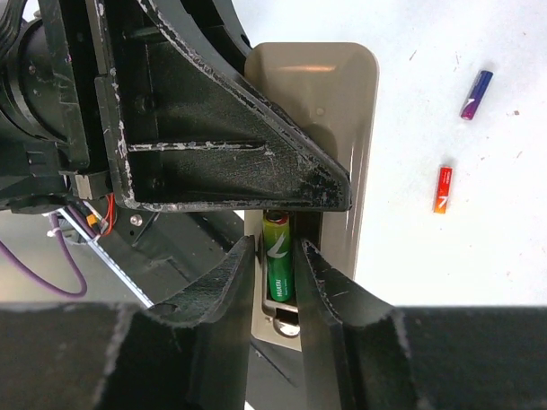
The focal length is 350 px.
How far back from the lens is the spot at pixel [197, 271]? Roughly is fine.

42 cm

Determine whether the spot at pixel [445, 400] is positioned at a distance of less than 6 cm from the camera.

yep

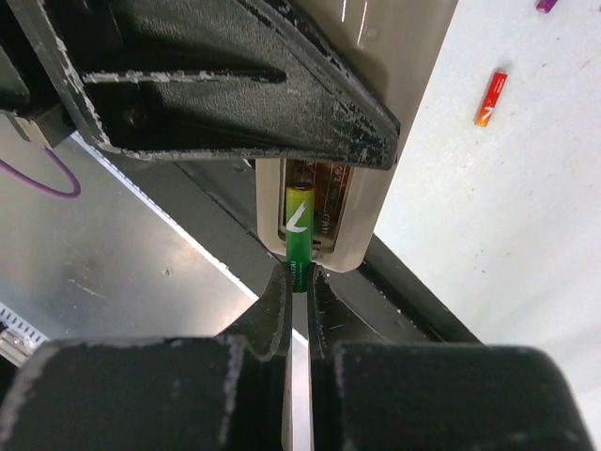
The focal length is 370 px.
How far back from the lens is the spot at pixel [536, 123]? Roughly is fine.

31 cm

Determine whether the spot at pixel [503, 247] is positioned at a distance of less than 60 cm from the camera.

yep

